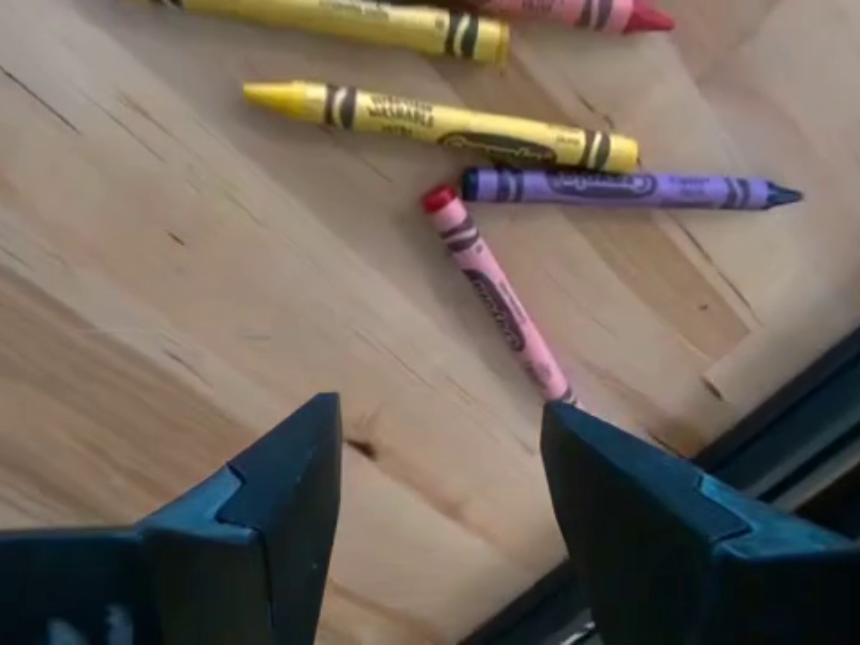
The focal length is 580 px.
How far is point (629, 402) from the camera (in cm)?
17.9
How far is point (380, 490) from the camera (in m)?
0.181
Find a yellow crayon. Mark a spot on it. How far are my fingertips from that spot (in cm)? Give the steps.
Where the fingertips would meet: at (459, 422), depth ≈ 10.9 cm
Yellow crayon: at (520, 140), depth ≈ 13.5 cm
Forward = object depth − fingertip depth = 13.5 − 10.9 = 2.6 cm
Right of the fingertips ≈ 1.7 cm
Down from the fingertips ≈ -6.1 cm
Straight-line distance = √(forward² + right² + down²) = √(2.6² + 1.7² + (-6.1)²) = 6.8 cm
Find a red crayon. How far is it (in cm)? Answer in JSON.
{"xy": [452, 221], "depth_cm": 14.2}
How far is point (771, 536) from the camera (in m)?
0.061
